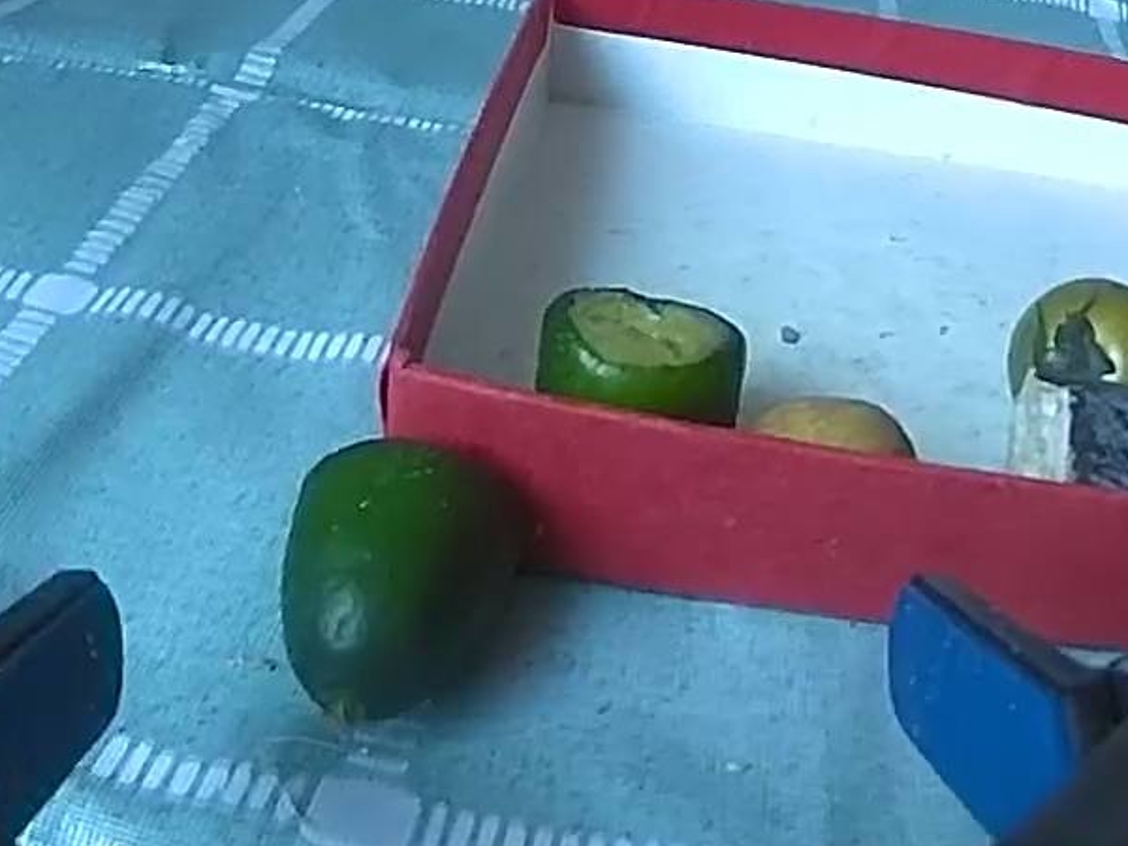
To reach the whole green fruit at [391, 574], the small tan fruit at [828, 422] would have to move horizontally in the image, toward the left.
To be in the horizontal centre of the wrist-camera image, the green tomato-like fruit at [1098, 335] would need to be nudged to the left.
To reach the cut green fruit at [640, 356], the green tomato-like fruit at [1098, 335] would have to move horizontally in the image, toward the left.
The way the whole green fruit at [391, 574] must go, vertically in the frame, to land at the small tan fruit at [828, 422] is up.
